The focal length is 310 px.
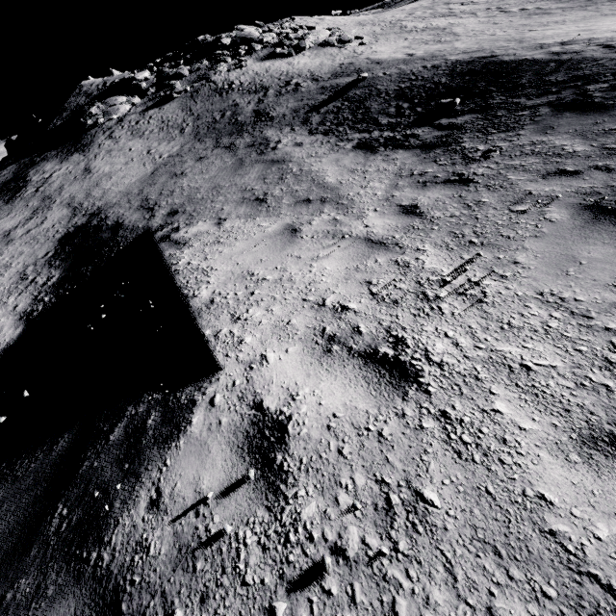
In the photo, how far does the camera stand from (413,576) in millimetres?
1407

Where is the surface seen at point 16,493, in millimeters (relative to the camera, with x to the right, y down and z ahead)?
(-2601, 1655, 2752)

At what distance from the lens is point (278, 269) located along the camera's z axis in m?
4.07

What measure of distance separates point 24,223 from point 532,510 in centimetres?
1496

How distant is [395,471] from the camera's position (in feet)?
5.72

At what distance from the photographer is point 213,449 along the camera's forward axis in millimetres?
2082

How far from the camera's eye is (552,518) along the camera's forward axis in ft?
4.76

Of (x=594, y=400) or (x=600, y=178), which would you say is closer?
(x=594, y=400)

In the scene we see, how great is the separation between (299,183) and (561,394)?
251 inches

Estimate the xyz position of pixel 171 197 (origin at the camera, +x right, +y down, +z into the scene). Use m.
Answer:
(-4.09, -3.31, 9.25)

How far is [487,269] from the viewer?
3207 mm

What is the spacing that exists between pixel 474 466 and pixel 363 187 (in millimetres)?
5403

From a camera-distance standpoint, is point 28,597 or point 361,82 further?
point 361,82

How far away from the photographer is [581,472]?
1560 millimetres

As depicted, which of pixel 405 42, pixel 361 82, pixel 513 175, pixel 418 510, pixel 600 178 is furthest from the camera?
pixel 405 42

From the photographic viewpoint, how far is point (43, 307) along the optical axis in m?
7.39

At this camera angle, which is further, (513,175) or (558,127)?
(558,127)

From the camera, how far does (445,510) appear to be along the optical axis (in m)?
1.56

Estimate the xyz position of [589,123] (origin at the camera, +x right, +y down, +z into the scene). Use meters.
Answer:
(4.61, -3.02, 5.04)

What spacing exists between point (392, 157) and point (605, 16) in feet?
47.8

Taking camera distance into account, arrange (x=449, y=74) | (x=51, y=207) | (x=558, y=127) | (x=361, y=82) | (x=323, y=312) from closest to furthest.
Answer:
1. (x=323, y=312)
2. (x=558, y=127)
3. (x=449, y=74)
4. (x=51, y=207)
5. (x=361, y=82)

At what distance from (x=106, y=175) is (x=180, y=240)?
29.7 ft

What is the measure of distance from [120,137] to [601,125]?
18.4 meters
